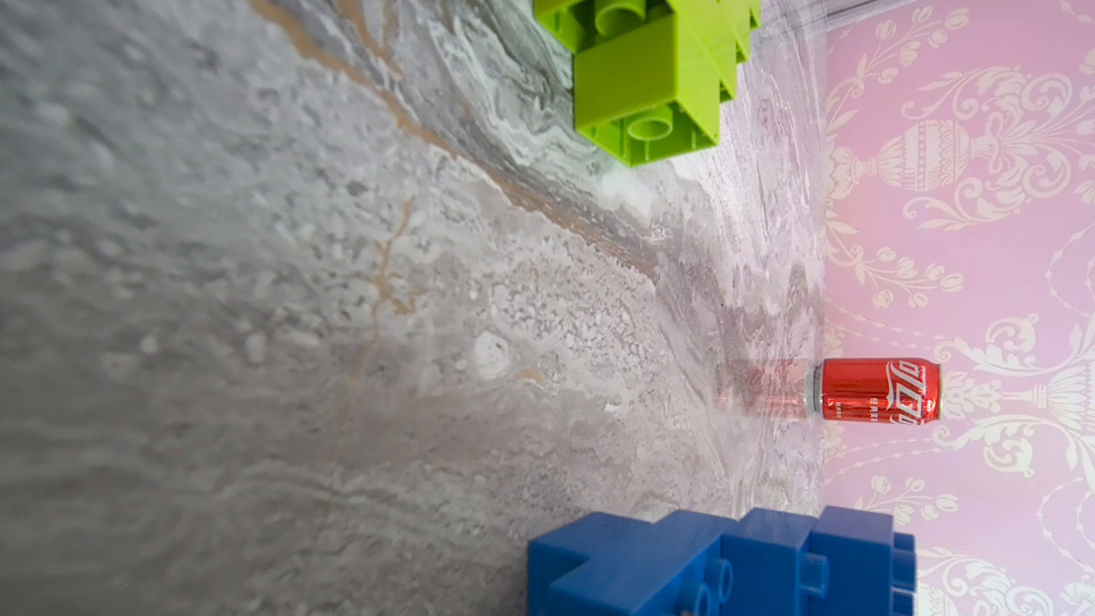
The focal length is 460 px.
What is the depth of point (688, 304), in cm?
20.2
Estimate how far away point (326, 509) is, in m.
0.074
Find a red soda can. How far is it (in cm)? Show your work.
Pixel: (876, 390)
Edge pixels: (872, 422), (874, 358)
Size in the image = sqrt((874 - 872)^2 + (422 - 358)^2) = 64 px
True size ≈ 6.3 cm
Depth = focal length * true size / size in the image = 460 * 6.3 / 64 = 45.3 cm
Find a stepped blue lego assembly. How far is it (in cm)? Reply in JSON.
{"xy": [745, 585], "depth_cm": 11.7}
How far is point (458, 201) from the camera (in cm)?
9.5
